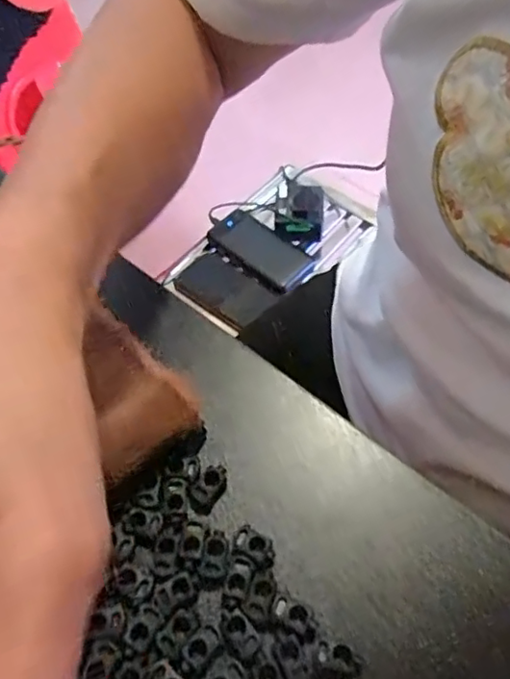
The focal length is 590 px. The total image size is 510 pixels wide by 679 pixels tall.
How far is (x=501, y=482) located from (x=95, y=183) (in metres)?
0.239

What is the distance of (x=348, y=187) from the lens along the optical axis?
88.1cm

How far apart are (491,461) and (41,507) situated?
245mm

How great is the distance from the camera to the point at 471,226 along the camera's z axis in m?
0.223

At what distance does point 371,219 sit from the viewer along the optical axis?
877 mm

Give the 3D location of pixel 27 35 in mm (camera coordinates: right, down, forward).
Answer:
(-369, -494, 886)

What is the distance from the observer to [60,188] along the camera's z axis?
179mm

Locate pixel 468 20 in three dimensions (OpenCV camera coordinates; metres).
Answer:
(0.074, -0.110, 0.187)

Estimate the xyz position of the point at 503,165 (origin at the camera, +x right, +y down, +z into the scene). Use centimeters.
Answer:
(8.8, -6.2, 19.9)

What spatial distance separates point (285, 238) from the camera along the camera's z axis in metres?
0.840

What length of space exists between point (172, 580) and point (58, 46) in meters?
0.985

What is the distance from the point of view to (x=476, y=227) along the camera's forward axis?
0.726ft

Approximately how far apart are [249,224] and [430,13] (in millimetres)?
668

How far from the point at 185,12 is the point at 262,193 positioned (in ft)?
2.250

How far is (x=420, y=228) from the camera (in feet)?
0.868

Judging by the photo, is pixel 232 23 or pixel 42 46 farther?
pixel 42 46

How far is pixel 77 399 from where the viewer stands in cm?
13.8

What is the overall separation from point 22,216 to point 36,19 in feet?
2.965

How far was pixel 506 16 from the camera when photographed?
0.583 feet
